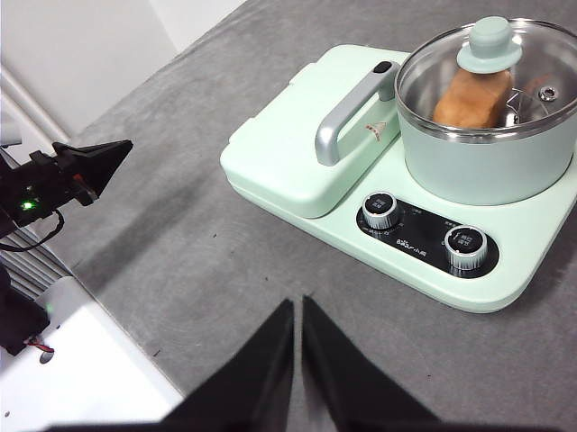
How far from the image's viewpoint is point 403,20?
724 millimetres

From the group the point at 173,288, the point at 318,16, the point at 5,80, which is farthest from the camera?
the point at 5,80

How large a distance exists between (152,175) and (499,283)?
0.531 metres

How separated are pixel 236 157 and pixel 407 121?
0.208 m

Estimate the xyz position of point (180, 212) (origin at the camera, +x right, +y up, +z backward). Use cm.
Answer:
(-16.5, 0.3, -58.4)

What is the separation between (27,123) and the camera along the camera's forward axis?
1314mm

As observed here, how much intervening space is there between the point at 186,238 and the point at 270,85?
33.4cm

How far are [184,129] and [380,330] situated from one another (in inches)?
19.90

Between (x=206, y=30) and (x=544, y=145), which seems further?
(x=206, y=30)

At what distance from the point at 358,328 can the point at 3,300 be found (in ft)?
1.364

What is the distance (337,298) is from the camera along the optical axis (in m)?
0.425

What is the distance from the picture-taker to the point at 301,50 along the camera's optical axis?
765mm

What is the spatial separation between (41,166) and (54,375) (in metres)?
0.245

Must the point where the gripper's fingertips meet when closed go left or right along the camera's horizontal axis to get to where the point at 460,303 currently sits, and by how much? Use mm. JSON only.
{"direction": "right", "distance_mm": 135}

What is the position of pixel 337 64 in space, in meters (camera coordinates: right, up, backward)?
(0.055, 0.199, -0.538)

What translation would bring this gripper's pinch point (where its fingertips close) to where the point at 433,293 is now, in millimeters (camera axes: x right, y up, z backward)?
(118, -39, -231)

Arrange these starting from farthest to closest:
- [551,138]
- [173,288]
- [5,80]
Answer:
[5,80] → [173,288] → [551,138]

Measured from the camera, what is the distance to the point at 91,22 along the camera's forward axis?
1.318 m

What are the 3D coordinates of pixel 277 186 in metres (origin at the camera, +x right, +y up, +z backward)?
(-0.020, 0.030, -0.432)

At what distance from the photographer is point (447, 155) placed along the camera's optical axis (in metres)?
0.348

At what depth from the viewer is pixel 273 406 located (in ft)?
0.273

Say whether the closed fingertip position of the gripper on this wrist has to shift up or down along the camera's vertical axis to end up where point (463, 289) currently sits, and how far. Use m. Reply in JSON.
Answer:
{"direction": "down", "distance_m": 0.032}

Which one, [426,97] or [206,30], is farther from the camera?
[206,30]

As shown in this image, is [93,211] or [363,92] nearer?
[363,92]

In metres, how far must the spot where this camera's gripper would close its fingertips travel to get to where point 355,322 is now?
0.295

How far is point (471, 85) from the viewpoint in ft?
1.163

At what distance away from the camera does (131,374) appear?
444 mm
